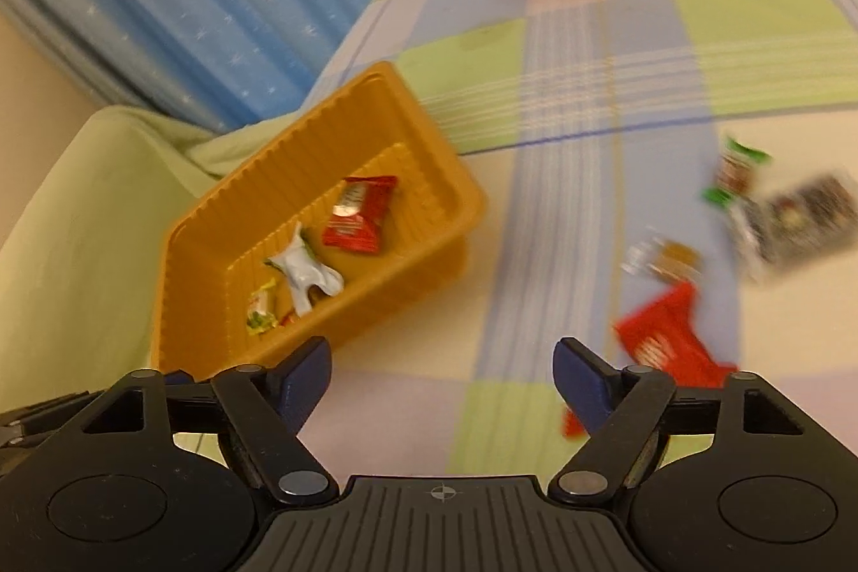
Q1. For my lab report, what is the width of the red pack at <356, 217> in inches?
A1. 1.5 in

Q2. How big is the red pack at <356, 217> along its longest side in inches?
A2. 2.2 in

Q3. distance from camera to the red pack at <356, 217> in inches?
A3. 13.4 in

Q4. how far away is the orange tray at <371, 128> from the red pack at <356, 217>
Report lengths in inches.
A4. 3.9 in

